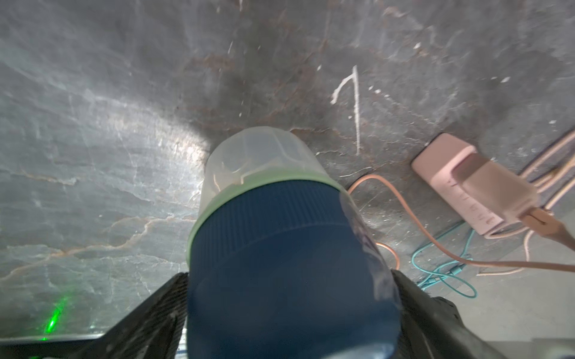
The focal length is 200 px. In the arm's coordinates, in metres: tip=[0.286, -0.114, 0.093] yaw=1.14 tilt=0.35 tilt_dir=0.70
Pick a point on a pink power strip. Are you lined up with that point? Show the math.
Pink power strip: pixel (434, 165)
Where the gripper would land: (254, 180)
Gap right in the image ≈ 0.160 m
Gap up in the image ≈ -0.005 m (measured parallel to the ground, though from here the point appears above the landing spot)
Image right, in the arm's axes = (cos(yaw), sin(yaw)) = (cos(1.14), sin(1.14)) = (0.418, 0.909)
Image up, in the arm's axes = (-sin(yaw), cos(yaw)) = (-0.909, 0.418)
Move = gap right * image right + gap up * image up = 0.160 * (0.418, 0.909) + (-0.005) * (-0.909, 0.418) = (0.071, 0.143) m
Goal = tip + move = (0.286, -0.114) + (0.071, 0.143) = (0.357, 0.029) m
Length of the move = sqrt(0.071^2 + 0.143^2) = 0.160 m
Lined up (within 0.02 m)? 0.160 >= 0.02, so no
